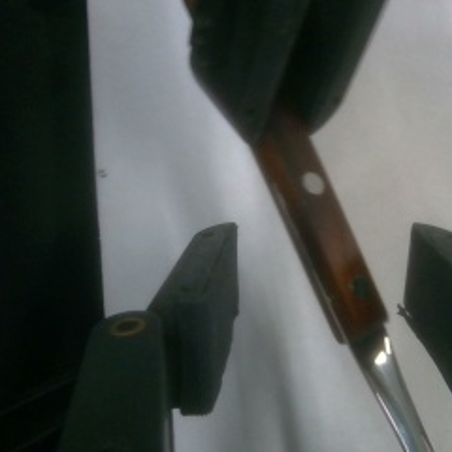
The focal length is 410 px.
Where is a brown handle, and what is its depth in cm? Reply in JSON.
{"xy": [298, 183], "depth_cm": 9.3}
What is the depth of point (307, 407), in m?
0.134
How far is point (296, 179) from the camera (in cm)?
9.4
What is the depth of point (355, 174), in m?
0.169
